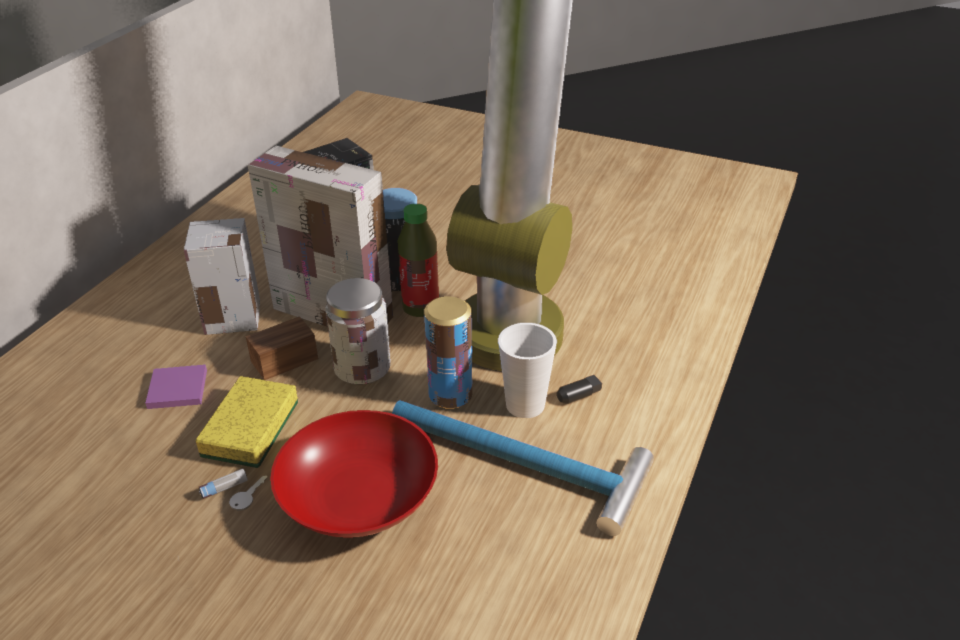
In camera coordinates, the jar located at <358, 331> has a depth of 107.0 centimetres.
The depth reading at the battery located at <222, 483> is 98.4 centimetres.
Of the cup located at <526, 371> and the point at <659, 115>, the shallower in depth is the cup located at <526, 371>.
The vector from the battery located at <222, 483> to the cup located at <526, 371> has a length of 35.3 centimetres.
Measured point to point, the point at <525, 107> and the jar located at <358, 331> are 32.1 centimetres apart.
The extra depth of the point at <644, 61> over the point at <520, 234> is 307.8 centimetres.
